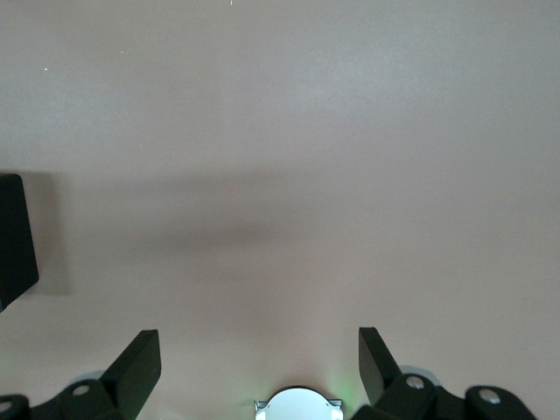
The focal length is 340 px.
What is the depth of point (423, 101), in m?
0.558
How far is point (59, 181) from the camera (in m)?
0.620
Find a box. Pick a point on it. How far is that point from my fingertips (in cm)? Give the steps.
Where the fingertips would meet: pixel (259, 334), depth ≈ 16.4 cm
Box: pixel (13, 236), depth ≈ 59.5 cm
Ahead = object depth - fingertip depth = 59.5 - 16.4 = 43.1 cm
Right of the fingertips ≈ -46.6 cm
Down from the fingertips ≈ -1.5 cm
Straight-line distance = √(ahead² + right² + down²) = √(43.1² + (-46.6)² + (-1.5)²) = 63.5 cm
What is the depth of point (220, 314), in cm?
67.7
